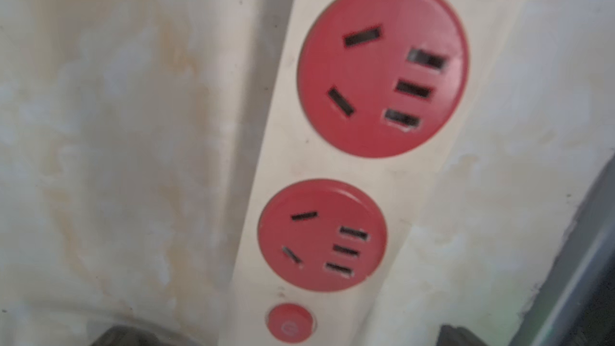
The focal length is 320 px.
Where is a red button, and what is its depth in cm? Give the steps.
Pixel: (290, 323)
Edges: (274, 306), (306, 339)
Apparent size = sqrt((306 - 274)^2 + (339 - 306)^2) = 46 px
Real size ≈ 1.6 cm
Distance from the camera = focal length * real size / apparent size = 320 * 1.6 / 46 = 11.1 cm
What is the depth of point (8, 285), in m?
0.159
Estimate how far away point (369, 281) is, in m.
0.097
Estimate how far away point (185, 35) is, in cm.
9.9
